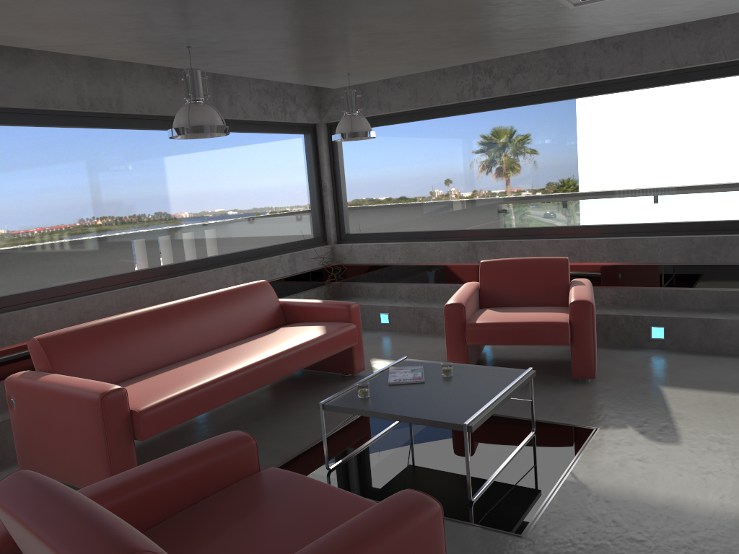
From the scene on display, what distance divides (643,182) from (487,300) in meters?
1.92

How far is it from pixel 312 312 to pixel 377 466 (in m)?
2.13

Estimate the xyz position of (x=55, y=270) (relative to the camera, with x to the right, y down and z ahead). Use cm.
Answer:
(-253, -6, 514)

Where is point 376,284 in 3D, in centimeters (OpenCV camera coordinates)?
(8, 9, 775)

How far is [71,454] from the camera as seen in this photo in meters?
3.75

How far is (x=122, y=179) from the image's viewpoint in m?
5.65

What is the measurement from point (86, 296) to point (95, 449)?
1958 mm

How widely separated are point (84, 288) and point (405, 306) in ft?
10.9

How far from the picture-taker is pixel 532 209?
6749mm

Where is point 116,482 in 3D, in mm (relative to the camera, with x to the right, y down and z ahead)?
(-930, 754, 2352)

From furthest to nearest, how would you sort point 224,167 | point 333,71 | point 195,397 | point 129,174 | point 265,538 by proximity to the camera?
1. point 224,167
2. point 129,174
3. point 333,71
4. point 195,397
5. point 265,538

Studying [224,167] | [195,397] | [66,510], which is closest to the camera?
[66,510]

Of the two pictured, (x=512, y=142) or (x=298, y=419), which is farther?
(x=512, y=142)

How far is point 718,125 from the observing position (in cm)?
571

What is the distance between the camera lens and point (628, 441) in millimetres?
3906

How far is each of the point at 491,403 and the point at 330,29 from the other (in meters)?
2.44

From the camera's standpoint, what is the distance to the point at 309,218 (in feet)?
25.8

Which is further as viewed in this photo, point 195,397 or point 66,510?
point 195,397

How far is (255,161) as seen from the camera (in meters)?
7.06

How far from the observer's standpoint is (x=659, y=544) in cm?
283

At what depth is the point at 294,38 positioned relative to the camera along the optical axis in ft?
13.5

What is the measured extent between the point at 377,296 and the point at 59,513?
6.15 metres
